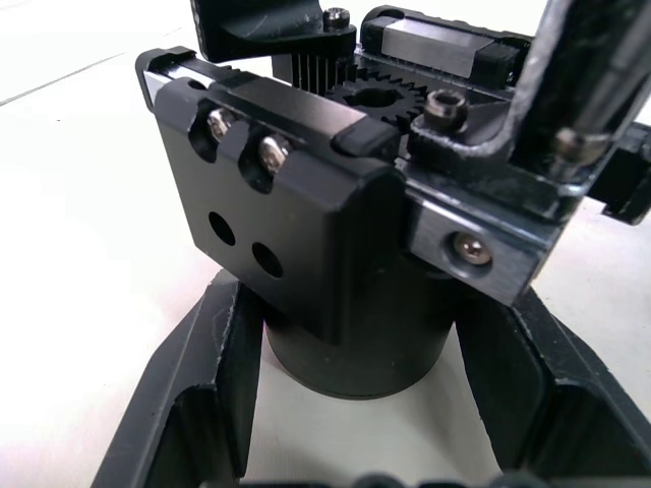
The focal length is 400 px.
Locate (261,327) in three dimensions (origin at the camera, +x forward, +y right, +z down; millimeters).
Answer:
(80, -13, 17)

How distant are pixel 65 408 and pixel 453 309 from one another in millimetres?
88

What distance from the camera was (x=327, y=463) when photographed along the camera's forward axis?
0.082 meters

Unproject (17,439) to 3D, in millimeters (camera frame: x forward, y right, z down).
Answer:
(85, -66, 42)

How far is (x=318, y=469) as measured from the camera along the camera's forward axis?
8.1 centimetres

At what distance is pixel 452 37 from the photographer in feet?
0.227

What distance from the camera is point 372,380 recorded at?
78mm

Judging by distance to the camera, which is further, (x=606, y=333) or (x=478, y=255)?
(x=606, y=333)

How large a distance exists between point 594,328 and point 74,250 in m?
0.153

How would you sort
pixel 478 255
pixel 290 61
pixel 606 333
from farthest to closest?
1. pixel 606 333
2. pixel 290 61
3. pixel 478 255

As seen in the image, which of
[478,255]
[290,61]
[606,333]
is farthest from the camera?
[606,333]

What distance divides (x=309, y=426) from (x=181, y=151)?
0.063 metres

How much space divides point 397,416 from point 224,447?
0.137 ft

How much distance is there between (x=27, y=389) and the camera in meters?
0.093

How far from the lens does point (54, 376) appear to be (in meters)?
0.096

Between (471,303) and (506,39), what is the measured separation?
0.048 meters

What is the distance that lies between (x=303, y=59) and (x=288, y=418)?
0.074 meters

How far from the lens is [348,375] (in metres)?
0.077

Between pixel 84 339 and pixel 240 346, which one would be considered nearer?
pixel 240 346

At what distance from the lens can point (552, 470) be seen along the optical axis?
61 mm

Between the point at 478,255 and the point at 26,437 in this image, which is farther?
the point at 26,437

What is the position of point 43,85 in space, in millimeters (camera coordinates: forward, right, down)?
(230, -165, -92)

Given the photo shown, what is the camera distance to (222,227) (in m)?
0.062
